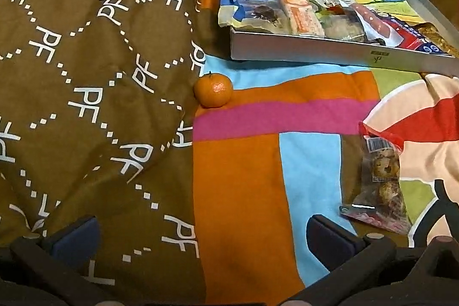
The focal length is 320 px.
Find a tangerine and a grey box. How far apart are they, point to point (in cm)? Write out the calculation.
Tangerine: at (212, 90), depth ≈ 29.9 cm
Grey box: at (248, 46), depth ≈ 31.7 cm
Offset in the image plane ≈ 6.2 cm
Depth offset = 31.7 − 29.9 = 1.8 cm
Distance = √(offset in the image plane² + depth offset²) = √(6.2² + 1.8²) = 6.5 cm
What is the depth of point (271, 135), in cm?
27.6
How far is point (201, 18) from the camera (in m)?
0.366
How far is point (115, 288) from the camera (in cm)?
15.4
